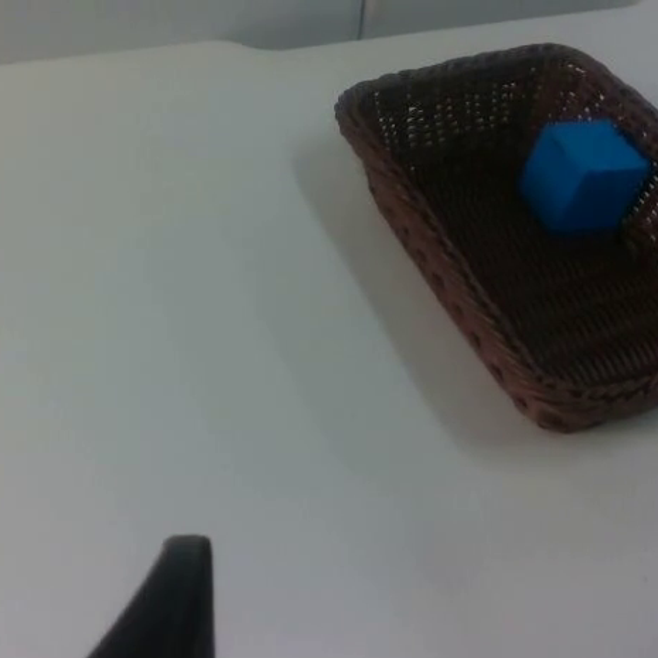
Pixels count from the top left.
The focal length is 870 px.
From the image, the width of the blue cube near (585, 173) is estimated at 7.2 centimetres.
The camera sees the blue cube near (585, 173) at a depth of 52.8 centimetres.
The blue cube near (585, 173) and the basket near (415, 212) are 11.3 centimetres apart.
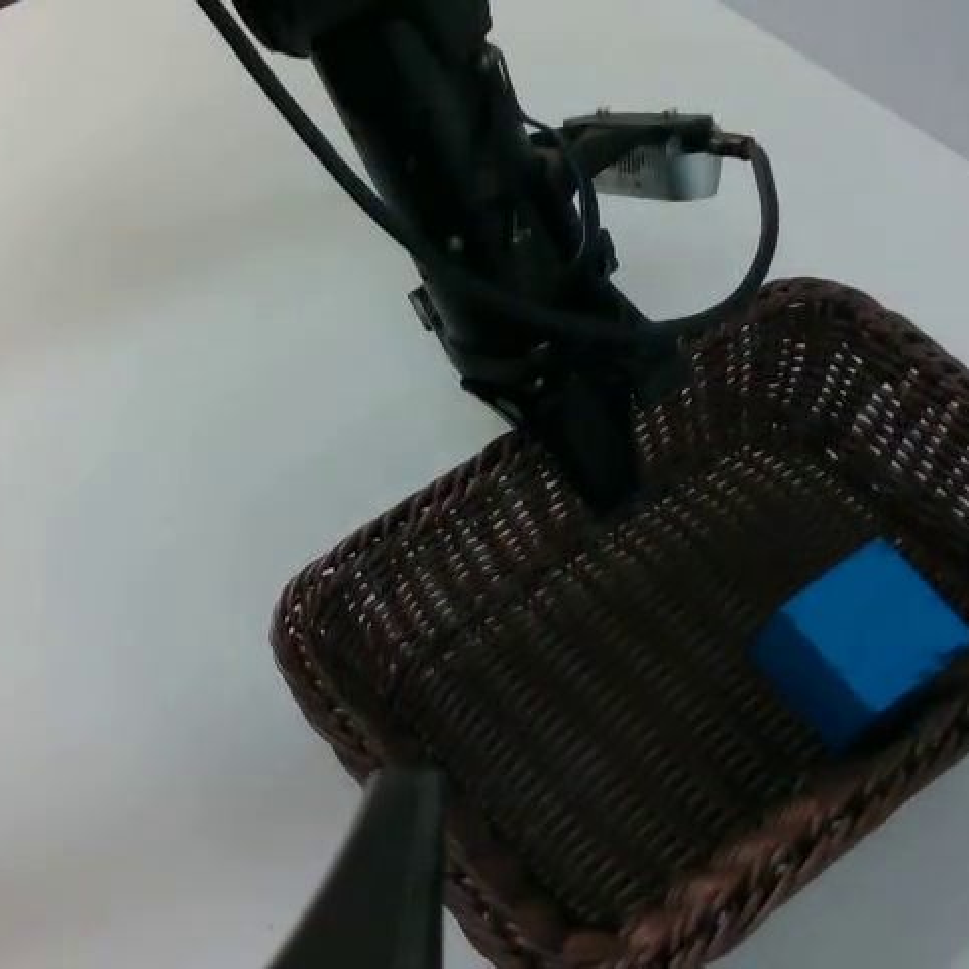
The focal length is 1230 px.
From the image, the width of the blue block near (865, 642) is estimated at 6.7 centimetres.
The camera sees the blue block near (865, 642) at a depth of 44.6 centimetres.
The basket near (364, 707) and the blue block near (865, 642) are 18.2 centimetres apart.
